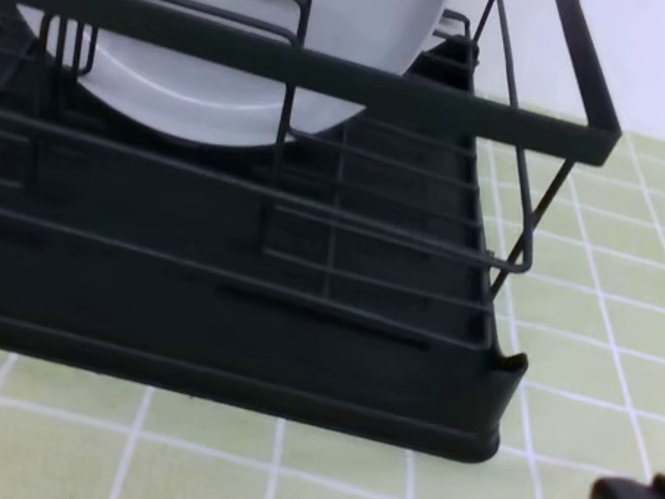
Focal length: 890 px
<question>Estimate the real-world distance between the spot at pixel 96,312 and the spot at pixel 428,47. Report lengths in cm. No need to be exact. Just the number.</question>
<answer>30</answer>
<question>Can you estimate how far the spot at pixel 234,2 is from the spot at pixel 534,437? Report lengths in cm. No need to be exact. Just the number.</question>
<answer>23</answer>
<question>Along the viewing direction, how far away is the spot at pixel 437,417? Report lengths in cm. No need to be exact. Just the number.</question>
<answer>33</answer>
